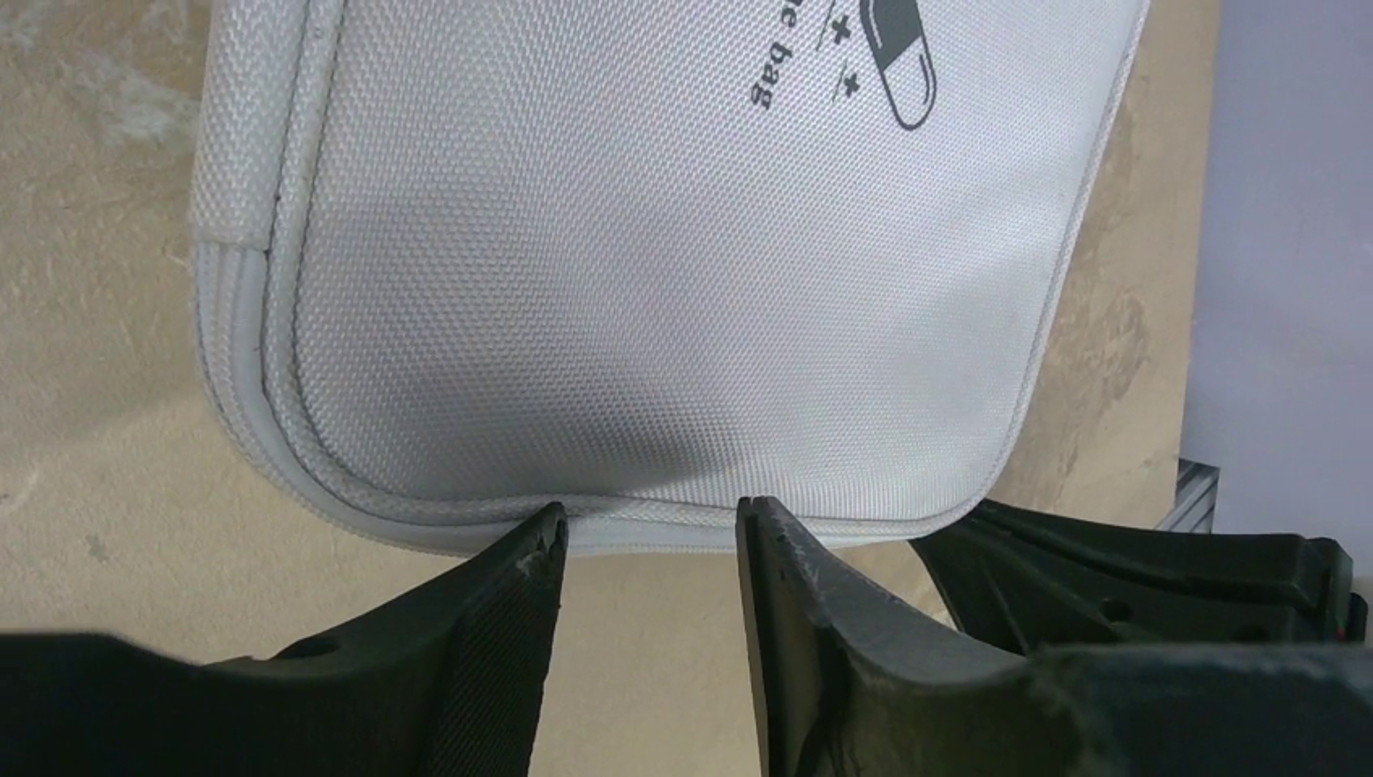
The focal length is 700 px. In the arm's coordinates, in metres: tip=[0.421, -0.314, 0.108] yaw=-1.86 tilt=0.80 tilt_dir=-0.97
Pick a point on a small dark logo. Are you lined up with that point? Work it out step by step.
Small dark logo: pixel (902, 72)
Going straight down, the gripper lands at: (653, 507)
Offset right in the image ≈ 0.067 m
Offset up in the image ≈ 0.095 m
Image right, in the arm's axes = (cos(yaw), sin(yaw)) = (cos(-1.86), sin(-1.86)) = (-0.285, -0.958)
Image up, in the arm's axes = (-sin(yaw), cos(yaw)) = (0.958, -0.285)
Move = offset right × image right + offset up × image up = 0.067 × (-0.285, -0.958) + 0.095 × (0.958, -0.285) = (0.072, -0.091) m
Target = tip + move = (0.421, -0.314) + (0.072, -0.091) = (0.493, -0.405) m
Distance to move = √(0.072² + (-0.091)²) = 0.116 m
Lined up (within 0.02 m)? 0.116 ≥ 0.02, so no
